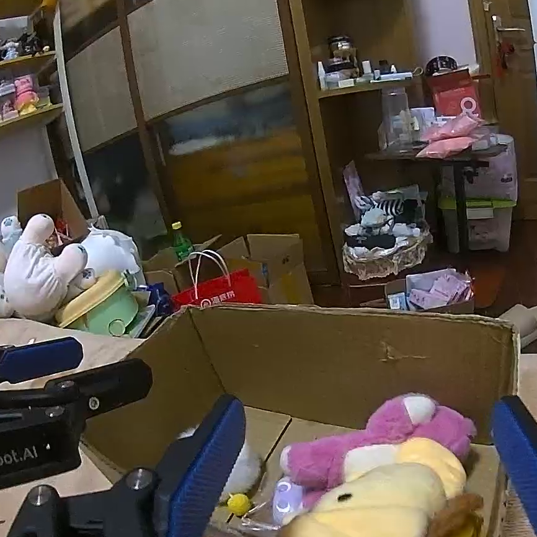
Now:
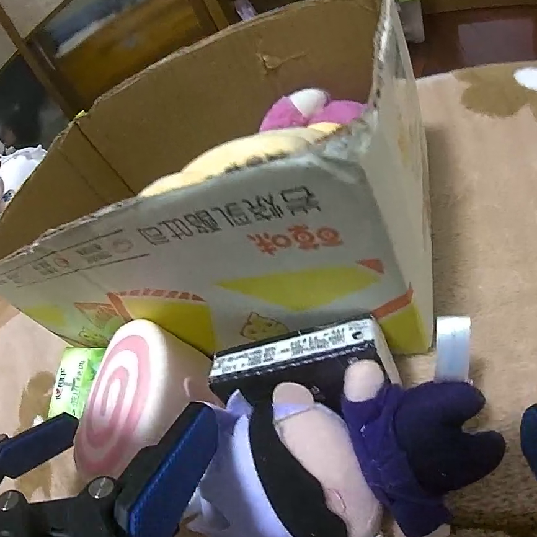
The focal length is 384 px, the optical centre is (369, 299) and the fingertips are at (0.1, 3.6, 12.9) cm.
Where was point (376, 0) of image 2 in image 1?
[504, 334]
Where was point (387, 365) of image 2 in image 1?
out of view
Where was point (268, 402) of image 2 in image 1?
out of view
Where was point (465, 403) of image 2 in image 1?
out of view
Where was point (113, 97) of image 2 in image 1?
[232, 309]
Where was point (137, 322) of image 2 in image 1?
out of view
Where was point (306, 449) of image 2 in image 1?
out of view
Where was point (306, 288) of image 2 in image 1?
out of view
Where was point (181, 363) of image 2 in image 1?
out of view
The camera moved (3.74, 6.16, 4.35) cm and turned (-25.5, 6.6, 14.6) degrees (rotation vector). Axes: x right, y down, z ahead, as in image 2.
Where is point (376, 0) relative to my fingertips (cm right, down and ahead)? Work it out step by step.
Same point in image 1: (504, 334)
Lens distortion: too large to triangulate
Depth ≈ 14.6 cm
Right of the camera ≈ 0.3 cm
Down from the camera ≈ -14.6 cm
Offset = (right, down, depth) - fingertips = (0.3, -14.6, 14.6) - (0.1, 3.6, 12.9) = (0.2, -18.2, 1.7) cm
Is that point where the fingertips would close? no
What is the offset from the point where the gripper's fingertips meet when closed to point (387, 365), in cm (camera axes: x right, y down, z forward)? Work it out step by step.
Same point in image 1: out of view, so can't triangulate
Depth ≈ 12.9 cm
Right of the camera = (x - centre x) · depth / focal length = (387 - 369) · 12.9 / 384 = 0.6 cm
Down from the camera = (y - centre y) · depth / focal length = (365 - 299) · 12.9 / 384 = 2.2 cm
Offset = (right, down, depth) - fingertips = (0.6, 2.2, 12.9) - (0.1, 3.6, 12.9) = (0.5, -1.4, 0.0) cm
Is that point where the fingertips would close? maybe
